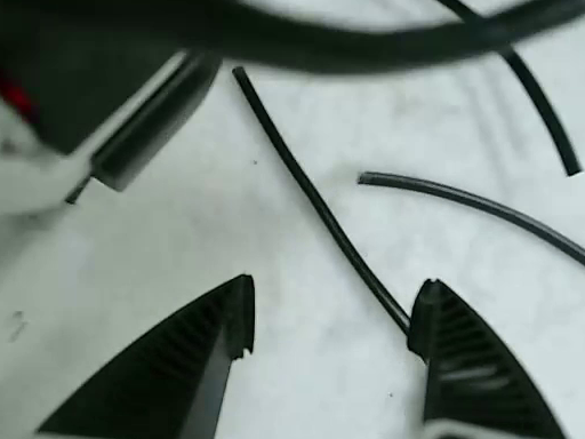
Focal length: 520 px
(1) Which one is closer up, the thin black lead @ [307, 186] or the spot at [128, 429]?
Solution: spot at [128, 429]
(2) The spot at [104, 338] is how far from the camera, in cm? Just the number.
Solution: 17.1
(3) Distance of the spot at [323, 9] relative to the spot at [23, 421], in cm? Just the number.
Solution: 18.1
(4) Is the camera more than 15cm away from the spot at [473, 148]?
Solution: yes
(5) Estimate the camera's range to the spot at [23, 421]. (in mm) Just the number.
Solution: 163
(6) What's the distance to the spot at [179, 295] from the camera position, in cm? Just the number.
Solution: 17.7
